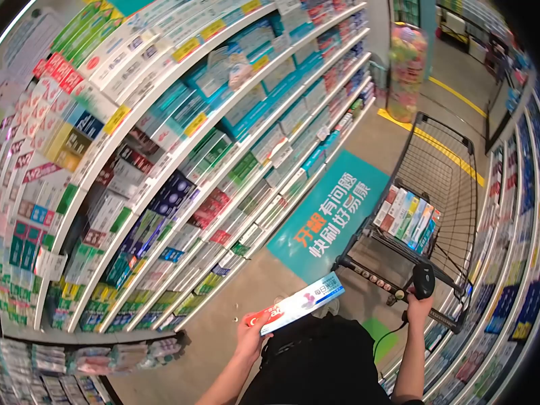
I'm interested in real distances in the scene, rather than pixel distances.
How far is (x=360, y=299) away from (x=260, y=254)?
81.9 centimetres

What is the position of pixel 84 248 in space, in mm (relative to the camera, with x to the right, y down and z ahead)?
(-661, 168, 508)

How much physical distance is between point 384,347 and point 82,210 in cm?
159.3

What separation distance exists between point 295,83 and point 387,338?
1.349m

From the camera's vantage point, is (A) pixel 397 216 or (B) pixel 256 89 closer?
(B) pixel 256 89

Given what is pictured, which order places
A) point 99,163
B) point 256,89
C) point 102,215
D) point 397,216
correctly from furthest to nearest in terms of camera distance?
1. point 397,216
2. point 256,89
3. point 102,215
4. point 99,163

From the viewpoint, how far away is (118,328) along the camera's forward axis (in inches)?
34.46

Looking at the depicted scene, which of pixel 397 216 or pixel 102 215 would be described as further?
pixel 397 216

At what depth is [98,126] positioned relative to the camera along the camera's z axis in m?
0.377

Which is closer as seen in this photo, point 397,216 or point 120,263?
point 120,263

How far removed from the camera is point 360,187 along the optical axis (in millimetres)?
1516

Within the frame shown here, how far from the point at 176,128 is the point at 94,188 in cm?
39.1

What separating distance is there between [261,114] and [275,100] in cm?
9.3

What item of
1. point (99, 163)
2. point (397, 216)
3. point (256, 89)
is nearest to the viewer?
point (99, 163)

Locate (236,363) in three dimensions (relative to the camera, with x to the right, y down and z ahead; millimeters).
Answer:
(-61, 344, 340)

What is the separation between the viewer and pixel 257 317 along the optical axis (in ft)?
1.358

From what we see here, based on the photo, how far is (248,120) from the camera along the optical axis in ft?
2.689

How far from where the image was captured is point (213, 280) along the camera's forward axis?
52.73 inches

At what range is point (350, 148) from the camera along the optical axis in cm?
160.4

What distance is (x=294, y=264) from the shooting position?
149.1cm

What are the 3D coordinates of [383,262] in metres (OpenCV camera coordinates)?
(0.826, 0.422, 1.295)

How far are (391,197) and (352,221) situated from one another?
1.936 ft

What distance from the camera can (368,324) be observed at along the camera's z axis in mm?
1114
